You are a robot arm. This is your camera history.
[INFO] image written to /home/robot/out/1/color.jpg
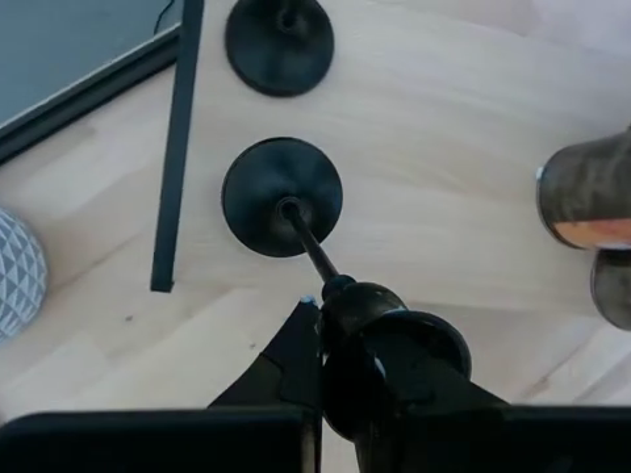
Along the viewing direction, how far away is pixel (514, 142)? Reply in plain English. Around 31.1 centimetres.
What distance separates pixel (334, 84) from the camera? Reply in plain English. Around 27.7 centimetres.
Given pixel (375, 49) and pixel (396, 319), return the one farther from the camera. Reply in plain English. Pixel (375, 49) lies farther out.
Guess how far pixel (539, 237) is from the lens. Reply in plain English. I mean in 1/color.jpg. Close to 31.7 centimetres.
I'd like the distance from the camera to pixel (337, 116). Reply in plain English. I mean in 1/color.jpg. 27.7 centimetres or so.
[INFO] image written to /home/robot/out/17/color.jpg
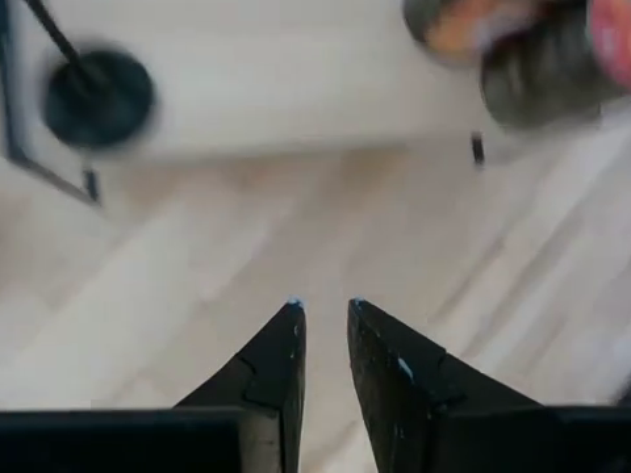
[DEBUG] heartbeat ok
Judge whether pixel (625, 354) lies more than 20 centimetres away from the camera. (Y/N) Y.
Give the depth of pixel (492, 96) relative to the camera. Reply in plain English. I'd say 31.4 centimetres.
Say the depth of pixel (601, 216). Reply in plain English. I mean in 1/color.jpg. Looks like 27.2 centimetres.
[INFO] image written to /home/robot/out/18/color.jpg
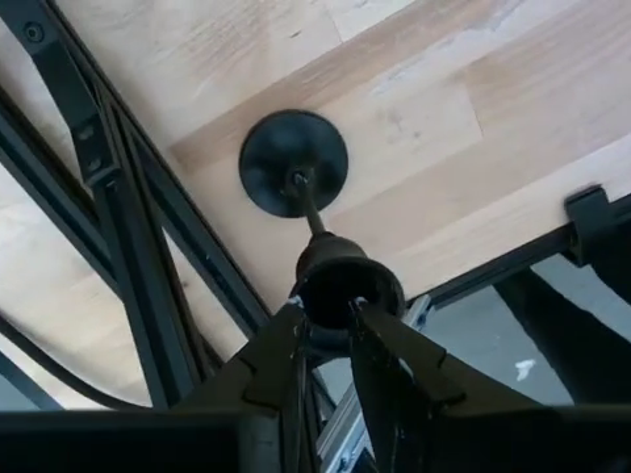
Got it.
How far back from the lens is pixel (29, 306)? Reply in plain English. Maybe 30.5 centimetres.
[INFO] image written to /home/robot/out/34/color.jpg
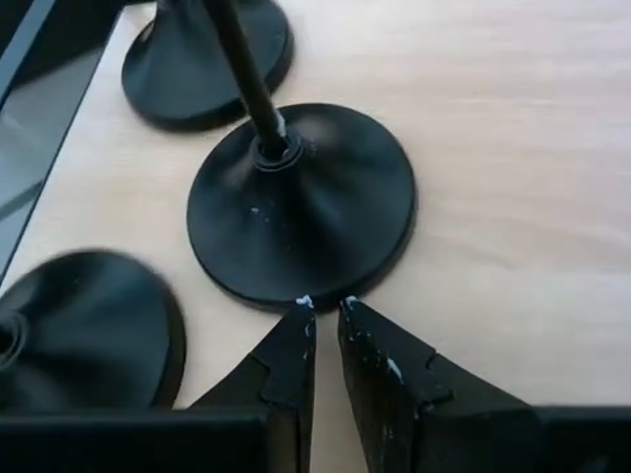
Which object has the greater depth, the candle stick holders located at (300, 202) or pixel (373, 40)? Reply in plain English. pixel (373, 40)
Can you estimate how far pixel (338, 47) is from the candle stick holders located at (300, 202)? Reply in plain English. Estimated: 7.0 centimetres.
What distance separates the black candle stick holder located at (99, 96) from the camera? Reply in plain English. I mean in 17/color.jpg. I'd say 24.4 centimetres.
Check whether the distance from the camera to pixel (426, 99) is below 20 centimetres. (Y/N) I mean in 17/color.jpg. N.
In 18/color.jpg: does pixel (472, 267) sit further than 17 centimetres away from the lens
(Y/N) Y.
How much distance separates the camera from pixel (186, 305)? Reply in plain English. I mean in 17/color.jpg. I'd say 40.3 centimetres.
